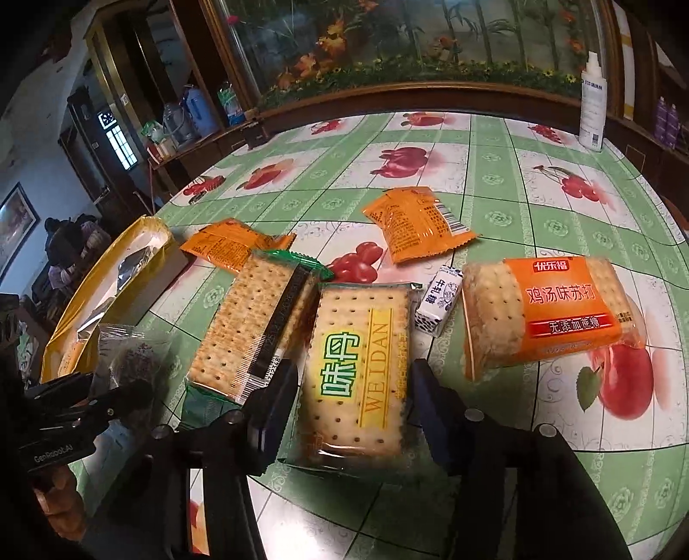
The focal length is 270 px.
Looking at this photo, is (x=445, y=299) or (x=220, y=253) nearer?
(x=445, y=299)

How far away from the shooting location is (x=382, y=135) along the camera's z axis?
34.6 centimetres

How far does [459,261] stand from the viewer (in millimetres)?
162

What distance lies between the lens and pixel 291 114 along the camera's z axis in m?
1.051

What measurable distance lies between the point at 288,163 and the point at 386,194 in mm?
226

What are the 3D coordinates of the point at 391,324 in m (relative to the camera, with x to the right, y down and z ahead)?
(0.017, 0.012, 0.112)

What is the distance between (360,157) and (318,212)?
0.413 feet

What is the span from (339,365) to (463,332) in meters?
0.069

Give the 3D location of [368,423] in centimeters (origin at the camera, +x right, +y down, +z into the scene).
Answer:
(0.6, 4.5, 8.6)

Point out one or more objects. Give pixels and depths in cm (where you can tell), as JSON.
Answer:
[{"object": "WEIDAN cracker pack", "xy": [357, 370], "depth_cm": 10.3}, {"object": "white spray bottle", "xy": [594, 103]}, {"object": "green-wrapped cracker pack", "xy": [254, 327], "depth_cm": 13.4}, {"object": "orange soda-cracker pack", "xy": [555, 310], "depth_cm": 10.2}]

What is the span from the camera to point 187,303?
205 millimetres

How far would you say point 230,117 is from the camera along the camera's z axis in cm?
114.2

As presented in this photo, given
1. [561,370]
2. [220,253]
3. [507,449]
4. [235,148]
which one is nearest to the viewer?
[507,449]

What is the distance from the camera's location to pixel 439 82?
2.473ft

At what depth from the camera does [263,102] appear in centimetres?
108.4

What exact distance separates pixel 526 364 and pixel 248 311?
0.492 ft

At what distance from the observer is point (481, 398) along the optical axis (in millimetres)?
107

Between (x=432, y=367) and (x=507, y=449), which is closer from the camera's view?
(x=507, y=449)
